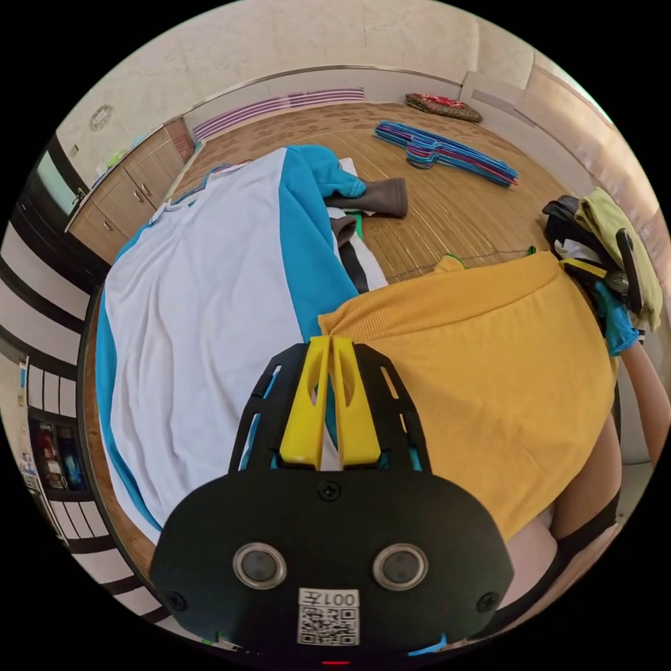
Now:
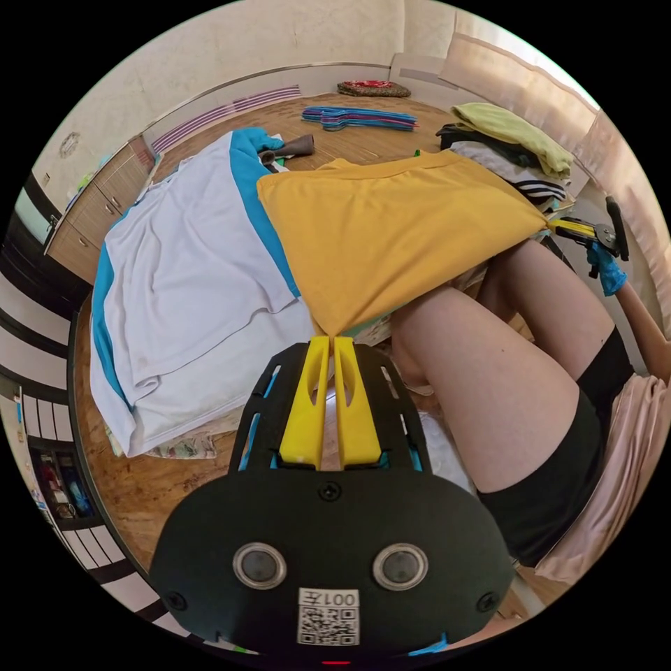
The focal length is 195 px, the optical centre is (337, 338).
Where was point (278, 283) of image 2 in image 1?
hidden
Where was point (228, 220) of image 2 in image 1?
hidden
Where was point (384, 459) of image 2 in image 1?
on the gripper
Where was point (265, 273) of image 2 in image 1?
hidden
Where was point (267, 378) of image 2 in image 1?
on the gripper
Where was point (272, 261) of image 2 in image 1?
hidden
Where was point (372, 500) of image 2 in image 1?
on the gripper
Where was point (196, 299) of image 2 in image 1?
hidden
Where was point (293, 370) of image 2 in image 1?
on the gripper
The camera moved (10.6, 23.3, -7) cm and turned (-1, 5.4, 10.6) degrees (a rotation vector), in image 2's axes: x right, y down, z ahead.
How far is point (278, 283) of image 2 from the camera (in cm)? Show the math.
Same point in image 1: hidden, so can't triangulate
Depth by eye ≈ 22.3 cm
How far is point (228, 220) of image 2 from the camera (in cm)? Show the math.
Same point in image 1: hidden, so can't triangulate
Depth by eye ≈ 23.7 cm
